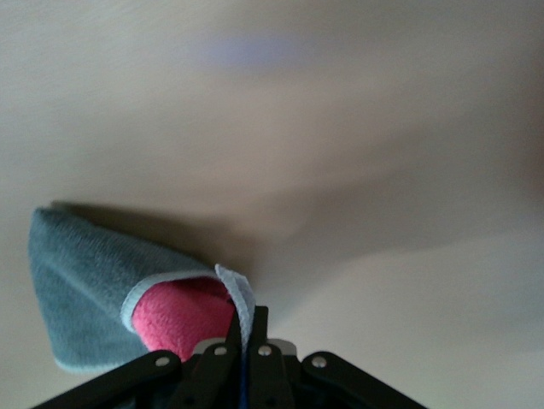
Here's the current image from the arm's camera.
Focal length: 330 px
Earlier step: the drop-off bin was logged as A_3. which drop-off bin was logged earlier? The drop-off bin was logged as A_3.
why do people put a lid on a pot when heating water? It keeps the heat and steam in, so the water boils faster.
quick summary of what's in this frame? A gripper is holding a folded two-tone cloth over a plain pale surface with soft shadows on it.
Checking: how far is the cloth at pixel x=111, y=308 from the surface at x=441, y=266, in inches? 7.6 inches.
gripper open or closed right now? It's closed, pinching the edge of the cloth.
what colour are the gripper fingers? Black, with silvery screws
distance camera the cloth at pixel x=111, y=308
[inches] 6.6 inches.
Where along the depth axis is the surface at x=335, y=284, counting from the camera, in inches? 8.5 inches.
